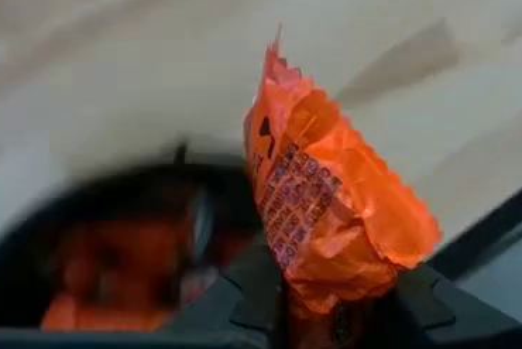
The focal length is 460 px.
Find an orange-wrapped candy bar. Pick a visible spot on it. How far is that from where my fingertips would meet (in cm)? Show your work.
Where the fingertips would meet: pixel (320, 241), depth ≈ 11.0 cm
Orange-wrapped candy bar: pixel (351, 228), depth ≈ 6.9 cm
Ahead = object depth − fingertip depth = 6.9 − 11.0 = -4.1 cm
Right of the fingertips ≈ 0.1 cm
Down from the fingertips ≈ -0.9 cm
Straight-line distance = √(ahead² + right² + down²) = √((-4.1)² + 0.1² + (-0.9)²) = 4.2 cm
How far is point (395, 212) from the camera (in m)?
0.07
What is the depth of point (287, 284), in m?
0.07
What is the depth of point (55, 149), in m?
0.24
